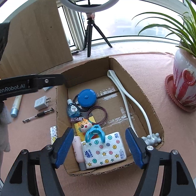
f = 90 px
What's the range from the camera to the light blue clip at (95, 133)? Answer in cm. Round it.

The light blue clip at (95, 133) sits 15 centimetres from the camera.

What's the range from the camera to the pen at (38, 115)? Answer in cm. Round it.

The pen at (38, 115) sits 24 centimetres from the camera.

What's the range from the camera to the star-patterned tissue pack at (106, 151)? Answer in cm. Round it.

The star-patterned tissue pack at (106, 151) sits 14 centimetres from the camera.

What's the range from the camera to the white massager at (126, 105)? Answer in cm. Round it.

The white massager at (126, 105) sits 20 centimetres from the camera.

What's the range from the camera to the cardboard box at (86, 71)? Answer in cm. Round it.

The cardboard box at (86, 71) sits 26 centimetres from the camera.

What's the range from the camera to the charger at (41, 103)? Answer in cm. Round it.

The charger at (41, 103) sits 24 centimetres from the camera.

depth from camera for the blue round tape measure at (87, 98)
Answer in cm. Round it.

The z-distance from the camera to the blue round tape measure at (87, 98) is 22 centimetres.

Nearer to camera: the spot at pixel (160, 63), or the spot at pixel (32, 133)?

Between the spot at pixel (160, 63) and the spot at pixel (32, 133), the one more in the foreground is the spot at pixel (32, 133).

